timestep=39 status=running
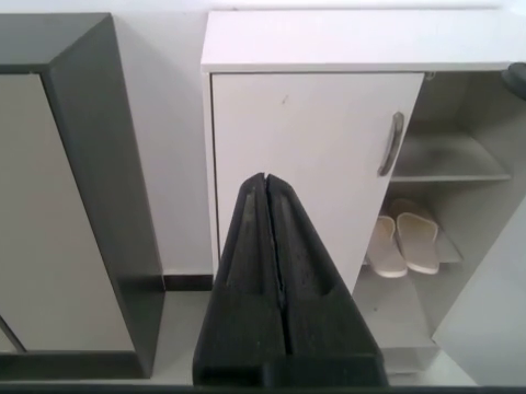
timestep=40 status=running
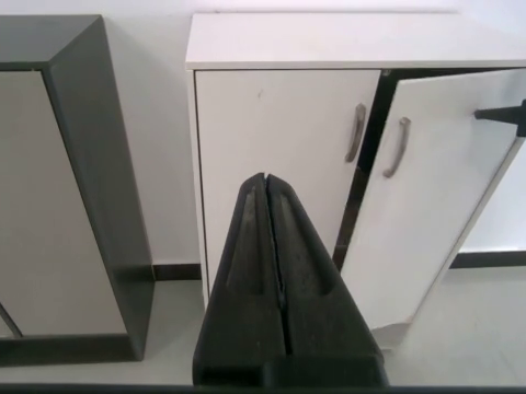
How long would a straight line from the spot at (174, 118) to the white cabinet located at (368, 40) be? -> 426 mm
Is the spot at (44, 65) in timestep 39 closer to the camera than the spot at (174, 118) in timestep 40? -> Yes
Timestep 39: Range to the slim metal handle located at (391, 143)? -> 474 mm
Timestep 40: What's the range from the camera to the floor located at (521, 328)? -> 1084 mm
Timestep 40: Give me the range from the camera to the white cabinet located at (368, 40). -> 553 mm
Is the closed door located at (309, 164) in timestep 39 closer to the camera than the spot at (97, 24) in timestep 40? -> Yes
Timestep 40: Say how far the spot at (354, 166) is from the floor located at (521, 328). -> 881 mm
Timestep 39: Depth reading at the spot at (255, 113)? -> 431 mm
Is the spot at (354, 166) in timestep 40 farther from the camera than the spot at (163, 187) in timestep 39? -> No
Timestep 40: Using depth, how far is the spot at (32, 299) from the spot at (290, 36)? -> 699 mm
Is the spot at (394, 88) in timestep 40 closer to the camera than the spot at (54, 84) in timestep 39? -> No
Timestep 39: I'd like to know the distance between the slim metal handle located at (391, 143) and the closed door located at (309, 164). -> 103 mm
